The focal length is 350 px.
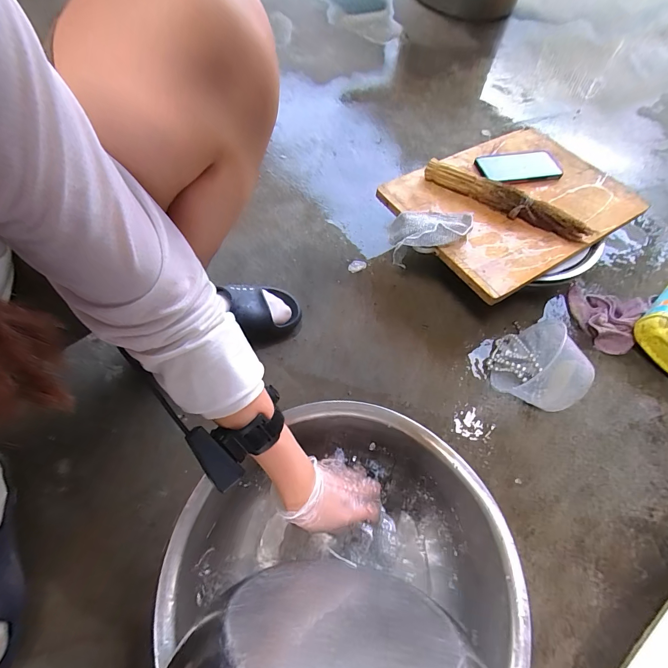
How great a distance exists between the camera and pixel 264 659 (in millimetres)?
245

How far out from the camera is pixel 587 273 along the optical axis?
75.4cm

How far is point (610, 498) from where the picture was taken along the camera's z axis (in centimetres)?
53.0

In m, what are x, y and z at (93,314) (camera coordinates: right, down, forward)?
(-0.193, -0.016, 0.279)

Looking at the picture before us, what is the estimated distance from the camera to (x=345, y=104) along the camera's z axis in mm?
1012

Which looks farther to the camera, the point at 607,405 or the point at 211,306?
the point at 607,405

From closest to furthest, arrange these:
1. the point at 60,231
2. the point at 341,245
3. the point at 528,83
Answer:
the point at 60,231
the point at 341,245
the point at 528,83

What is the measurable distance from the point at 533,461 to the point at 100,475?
2.199 ft

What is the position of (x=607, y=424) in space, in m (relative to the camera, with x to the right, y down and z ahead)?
(0.465, 0.154, 0.589)

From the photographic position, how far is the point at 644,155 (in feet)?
3.346

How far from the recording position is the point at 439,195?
683 mm

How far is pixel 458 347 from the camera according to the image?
661 millimetres

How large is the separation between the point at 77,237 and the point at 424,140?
0.996 metres

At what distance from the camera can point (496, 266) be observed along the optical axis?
0.591 metres

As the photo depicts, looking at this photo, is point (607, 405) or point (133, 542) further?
point (607, 405)

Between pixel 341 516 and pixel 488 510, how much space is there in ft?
0.575

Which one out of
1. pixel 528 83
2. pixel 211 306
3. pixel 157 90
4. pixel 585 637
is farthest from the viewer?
pixel 528 83

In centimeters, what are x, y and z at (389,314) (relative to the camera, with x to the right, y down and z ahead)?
(10.8, -3.8, 68.0)

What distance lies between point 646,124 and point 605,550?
4.363ft

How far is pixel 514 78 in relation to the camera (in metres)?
1.248

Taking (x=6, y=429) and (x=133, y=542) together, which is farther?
(x=6, y=429)

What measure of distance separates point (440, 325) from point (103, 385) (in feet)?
2.030

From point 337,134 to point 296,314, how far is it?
65.6 centimetres
